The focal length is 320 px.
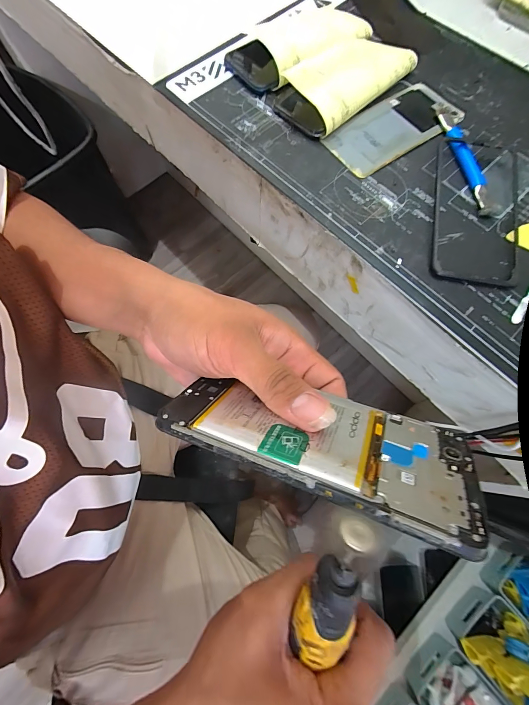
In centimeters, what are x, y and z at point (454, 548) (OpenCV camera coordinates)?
(6.9, 7.1, 12.1)

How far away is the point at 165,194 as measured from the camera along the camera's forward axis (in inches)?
52.16

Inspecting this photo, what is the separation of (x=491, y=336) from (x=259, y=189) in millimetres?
266

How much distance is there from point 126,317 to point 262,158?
0.756 ft

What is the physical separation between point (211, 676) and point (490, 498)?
535mm

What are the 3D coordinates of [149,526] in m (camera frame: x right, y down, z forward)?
(-0.140, 0.210, 0.400)

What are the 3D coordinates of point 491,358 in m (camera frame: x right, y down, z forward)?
(0.186, 0.004, 0.266)

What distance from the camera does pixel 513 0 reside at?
0.381 metres

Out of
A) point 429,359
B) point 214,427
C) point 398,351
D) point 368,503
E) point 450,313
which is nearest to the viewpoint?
point 368,503

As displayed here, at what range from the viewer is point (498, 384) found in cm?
27.1

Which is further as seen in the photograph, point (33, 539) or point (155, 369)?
point (155, 369)

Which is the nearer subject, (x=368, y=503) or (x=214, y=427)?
(x=368, y=503)

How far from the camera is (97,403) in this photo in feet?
0.965

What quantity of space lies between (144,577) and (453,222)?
19.60 inches

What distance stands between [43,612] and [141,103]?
54.7 cm

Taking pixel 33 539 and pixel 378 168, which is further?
pixel 378 168

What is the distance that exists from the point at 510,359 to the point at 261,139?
1.044 ft

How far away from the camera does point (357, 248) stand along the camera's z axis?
29.8 centimetres

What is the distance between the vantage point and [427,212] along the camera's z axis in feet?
1.012

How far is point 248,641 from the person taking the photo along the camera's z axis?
0.537 feet

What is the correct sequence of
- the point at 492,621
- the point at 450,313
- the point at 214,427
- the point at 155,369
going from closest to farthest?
the point at 214,427 → the point at 450,313 → the point at 155,369 → the point at 492,621

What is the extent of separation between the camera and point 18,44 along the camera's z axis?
686 mm

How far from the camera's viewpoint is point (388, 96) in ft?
1.155
